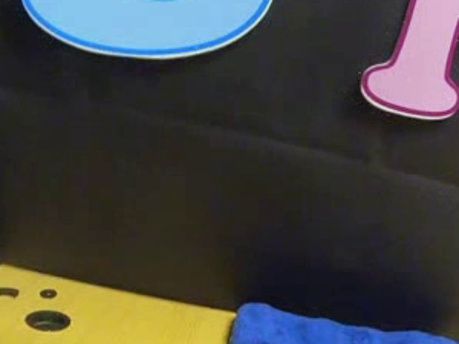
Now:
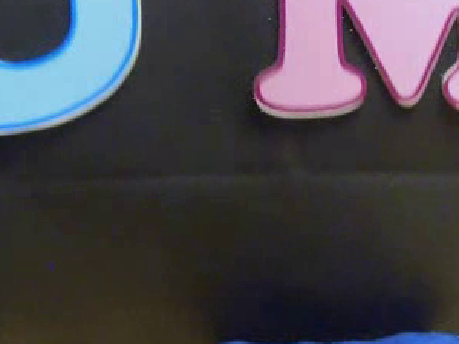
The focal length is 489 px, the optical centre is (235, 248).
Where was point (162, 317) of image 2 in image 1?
[202, 266]
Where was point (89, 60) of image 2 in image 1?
[216, 8]
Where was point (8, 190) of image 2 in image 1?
[92, 112]
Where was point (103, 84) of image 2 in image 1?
[223, 34]
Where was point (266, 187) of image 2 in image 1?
[343, 168]
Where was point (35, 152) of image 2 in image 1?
[133, 80]
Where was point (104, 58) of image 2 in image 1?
[232, 11]
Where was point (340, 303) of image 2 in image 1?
[370, 290]
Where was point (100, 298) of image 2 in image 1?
[147, 236]
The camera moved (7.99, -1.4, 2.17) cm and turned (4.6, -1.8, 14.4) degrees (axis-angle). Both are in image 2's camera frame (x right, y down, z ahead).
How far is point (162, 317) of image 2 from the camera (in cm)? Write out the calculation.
Match in image 1: (202, 266)
Lens distortion: too large to triangulate
Depth ≈ 58.9 cm
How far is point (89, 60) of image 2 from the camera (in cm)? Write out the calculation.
Match in image 1: (216, 8)
Lens distortion: too large to triangulate
Depth ≈ 45.4 cm
